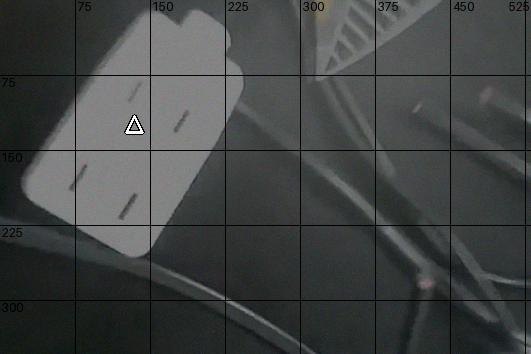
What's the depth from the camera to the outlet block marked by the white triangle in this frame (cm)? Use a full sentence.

From where the picture was taken, the outlet block marked by the white triangle is about 13.1 centimetres away.

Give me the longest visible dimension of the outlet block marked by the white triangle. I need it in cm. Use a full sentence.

The longest side of the outlet block marked by the white triangle is approximately 6.1 centimetres.

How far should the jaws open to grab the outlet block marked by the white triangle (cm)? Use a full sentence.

The real width of the outlet block marked by the white triangle is roughly 3.4 centimetres.

